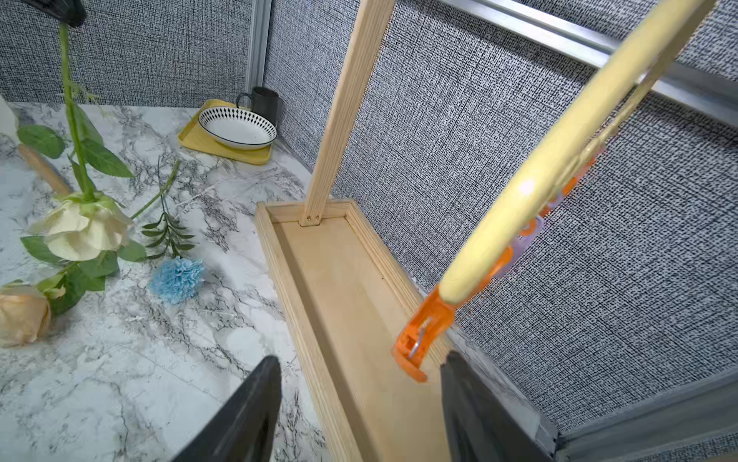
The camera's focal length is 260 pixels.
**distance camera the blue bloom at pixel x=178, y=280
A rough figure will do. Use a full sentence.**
The distance between the lens and the blue bloom at pixel x=178, y=280 is 37 centimeters.

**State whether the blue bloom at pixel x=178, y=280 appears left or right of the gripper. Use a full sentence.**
The blue bloom at pixel x=178, y=280 lies to the gripper's left.

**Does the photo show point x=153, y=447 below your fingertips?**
Yes.

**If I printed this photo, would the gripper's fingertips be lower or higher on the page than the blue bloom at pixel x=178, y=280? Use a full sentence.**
In the photo, the gripper's fingertips appear lower than the blue bloom at pixel x=178, y=280.

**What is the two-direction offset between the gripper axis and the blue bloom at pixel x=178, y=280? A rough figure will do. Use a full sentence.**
To center the blue bloom at pixel x=178, y=280 on the tool axis, the gripper moves 27 centimeters to the left and 15 centimeters down.

